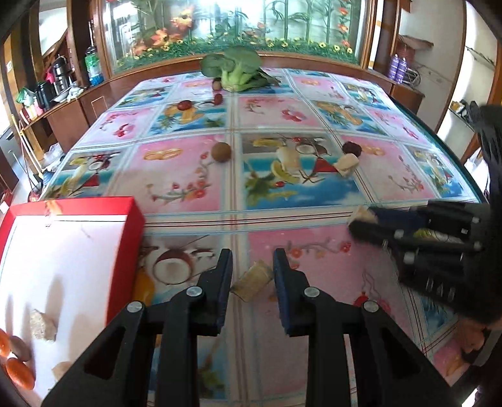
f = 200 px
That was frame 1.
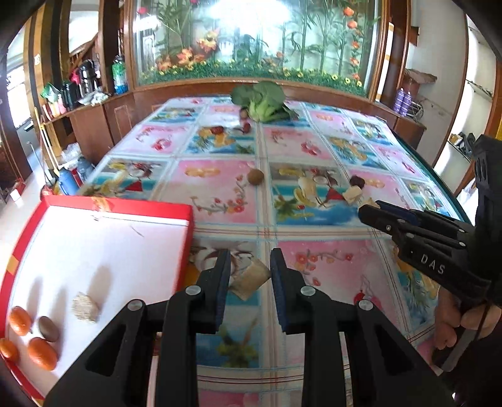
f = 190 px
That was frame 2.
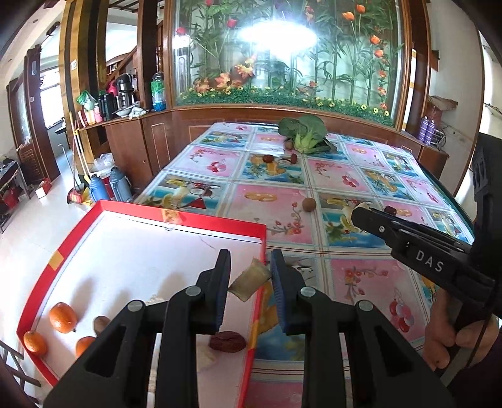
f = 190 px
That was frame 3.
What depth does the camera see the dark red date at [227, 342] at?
123 mm
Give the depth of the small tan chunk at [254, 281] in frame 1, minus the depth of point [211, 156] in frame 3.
-329 mm
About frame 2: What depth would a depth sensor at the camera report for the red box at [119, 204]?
179 mm
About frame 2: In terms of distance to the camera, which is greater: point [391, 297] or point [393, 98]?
point [393, 98]
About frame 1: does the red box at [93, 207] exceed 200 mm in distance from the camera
no
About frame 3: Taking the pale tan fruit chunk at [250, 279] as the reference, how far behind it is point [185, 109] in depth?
1097 mm
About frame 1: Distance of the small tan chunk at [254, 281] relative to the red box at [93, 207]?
151 mm
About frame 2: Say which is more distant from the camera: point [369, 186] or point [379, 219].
point [369, 186]
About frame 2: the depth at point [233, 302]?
149 mm
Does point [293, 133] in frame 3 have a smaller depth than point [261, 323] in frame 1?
no
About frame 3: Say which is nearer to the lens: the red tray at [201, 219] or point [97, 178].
the red tray at [201, 219]
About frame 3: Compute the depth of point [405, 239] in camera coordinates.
80 mm
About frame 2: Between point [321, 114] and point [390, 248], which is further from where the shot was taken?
point [321, 114]
